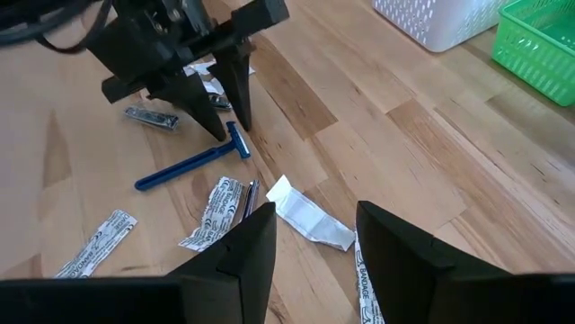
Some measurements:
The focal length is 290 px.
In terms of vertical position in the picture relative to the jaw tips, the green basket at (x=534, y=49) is further up.
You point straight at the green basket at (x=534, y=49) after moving 0.214 m right and 0.059 m up.
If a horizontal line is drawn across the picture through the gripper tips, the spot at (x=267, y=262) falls below it.
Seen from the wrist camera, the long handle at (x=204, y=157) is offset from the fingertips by 0.099 m left.
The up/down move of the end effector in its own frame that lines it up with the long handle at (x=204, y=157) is 0.042 m down.
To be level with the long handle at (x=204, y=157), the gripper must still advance 0.177 m.
